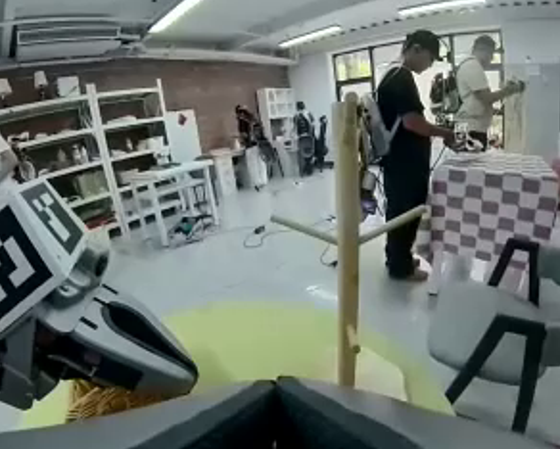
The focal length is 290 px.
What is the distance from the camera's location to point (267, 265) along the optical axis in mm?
2300

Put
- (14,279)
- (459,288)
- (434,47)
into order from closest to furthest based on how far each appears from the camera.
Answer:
(14,279)
(459,288)
(434,47)

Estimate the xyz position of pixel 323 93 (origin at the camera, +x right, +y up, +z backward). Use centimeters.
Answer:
(84.3, 259.1, -541.8)

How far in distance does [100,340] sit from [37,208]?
0.096 metres

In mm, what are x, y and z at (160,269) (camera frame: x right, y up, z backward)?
(-1079, -402, -2485)

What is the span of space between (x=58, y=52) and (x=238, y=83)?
303.6 centimetres

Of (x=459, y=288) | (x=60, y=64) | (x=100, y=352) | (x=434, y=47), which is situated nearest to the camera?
(x=100, y=352)

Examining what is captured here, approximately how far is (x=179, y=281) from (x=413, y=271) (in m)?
1.752

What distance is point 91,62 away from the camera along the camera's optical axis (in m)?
3.331

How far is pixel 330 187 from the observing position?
4.468m

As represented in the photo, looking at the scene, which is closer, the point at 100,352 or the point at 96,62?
the point at 100,352

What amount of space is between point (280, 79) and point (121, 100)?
326.3cm

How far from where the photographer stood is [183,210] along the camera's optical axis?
415.4cm

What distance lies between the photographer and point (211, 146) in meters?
4.895

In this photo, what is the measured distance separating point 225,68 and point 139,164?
7.814ft

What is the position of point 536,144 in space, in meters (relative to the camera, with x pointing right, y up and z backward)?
(3.897, 1.246, -3.502)

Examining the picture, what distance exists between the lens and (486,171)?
47.22 inches

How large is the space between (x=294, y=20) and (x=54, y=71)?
11.354ft

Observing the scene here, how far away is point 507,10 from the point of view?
127.87 inches

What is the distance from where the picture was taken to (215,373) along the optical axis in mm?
394

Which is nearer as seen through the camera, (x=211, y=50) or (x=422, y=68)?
(x=422, y=68)

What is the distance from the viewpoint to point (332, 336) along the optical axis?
43.2cm

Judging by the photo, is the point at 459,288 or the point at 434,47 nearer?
the point at 459,288
